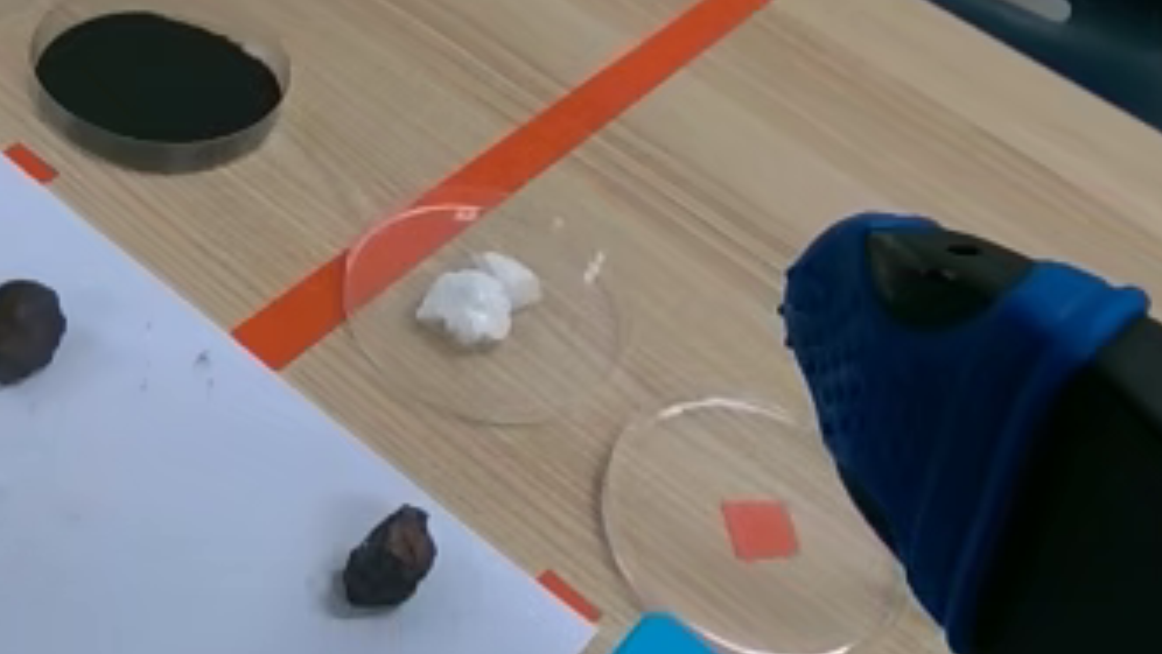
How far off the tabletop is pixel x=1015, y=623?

9.6 inches.

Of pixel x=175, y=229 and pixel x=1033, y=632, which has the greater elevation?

Pixel x=1033, y=632.

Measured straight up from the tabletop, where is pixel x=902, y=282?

10.0 inches.

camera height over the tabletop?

12.6 inches.

